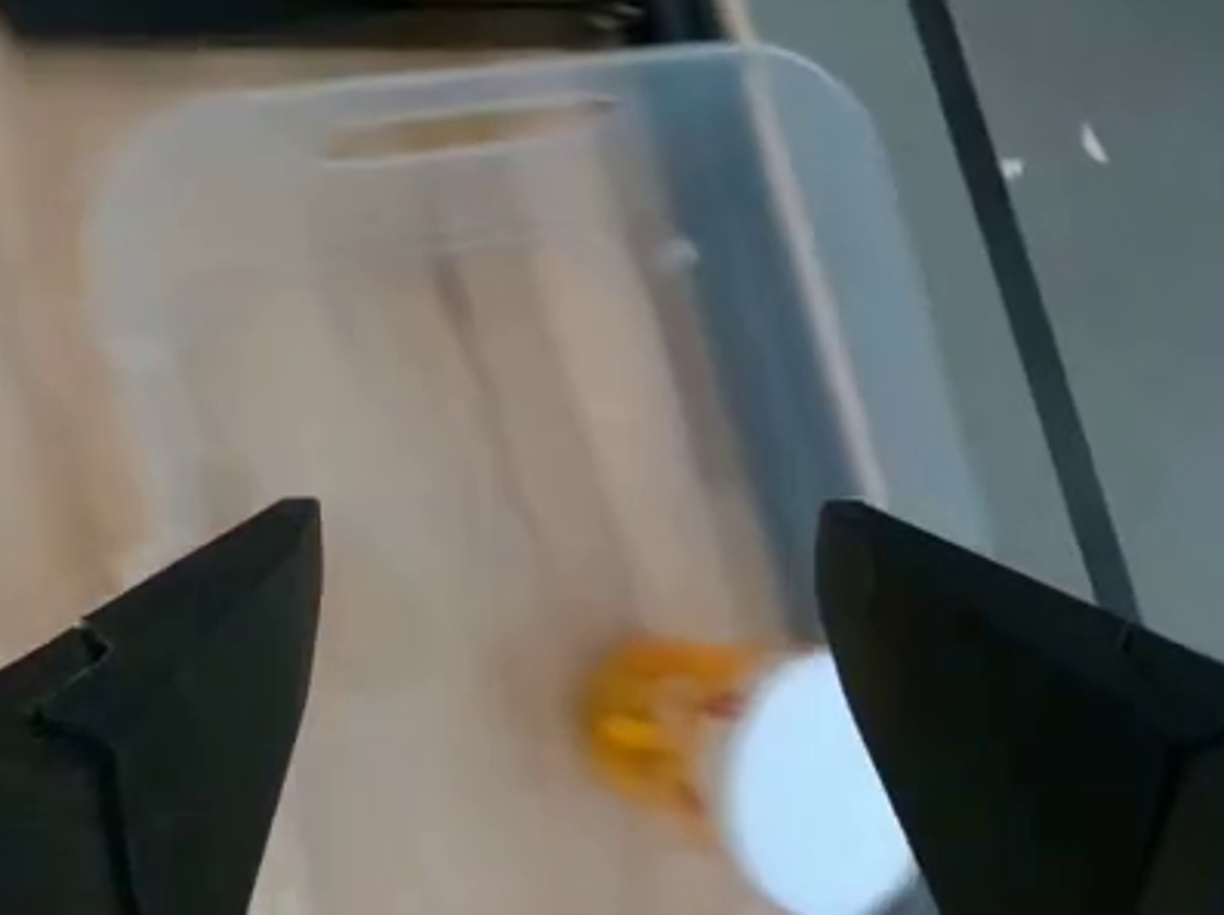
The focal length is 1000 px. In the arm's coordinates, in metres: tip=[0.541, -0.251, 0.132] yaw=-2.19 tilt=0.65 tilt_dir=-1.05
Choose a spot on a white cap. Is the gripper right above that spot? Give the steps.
White cap: pixel (812, 833)
Where the gripper would land: (371, 564)
Gap right in the picture ≈ 0.066 m
Gap up in the picture ≈ -0.046 m
Picture right, in the arm's axes = (cos(yaw), sin(yaw)) = (cos(-2.19), sin(-2.19)) = (-0.580, -0.814)
Picture up, in the arm's axes = (-sin(yaw), cos(yaw)) = (0.814, -0.580)
Move = gap right × picture right + gap up × picture up = 0.066 × (-0.580, -0.814) + (-0.046) × (0.814, -0.580) = (-0.076, -0.027) m
New position = tip + move = (0.541, -0.251) + (-0.076, -0.027) = (0.465, -0.278) m
Distance to move = √((-0.076)² + (-0.027)²) = 0.081 m
Lined up (within 0.02 m)? 0.081 ≥ 0.02, so no
